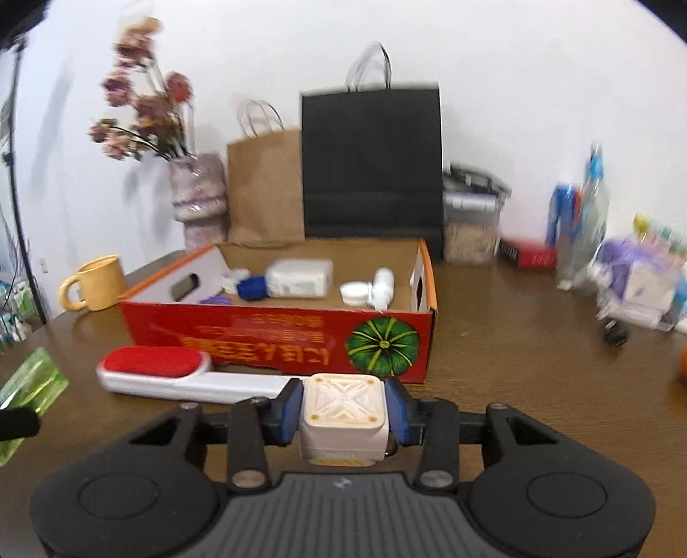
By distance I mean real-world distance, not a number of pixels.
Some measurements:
How far off is the spot at pixel (472,56) from the spot at pixel (203,268)?
0.649 metres
How far off is the spot at pixel (332,410) from the spot at pixel (117,141)?
0.743 metres
How far off is the spot at pixel (402,213) from the spot at pixel (493,265)?
0.196 metres
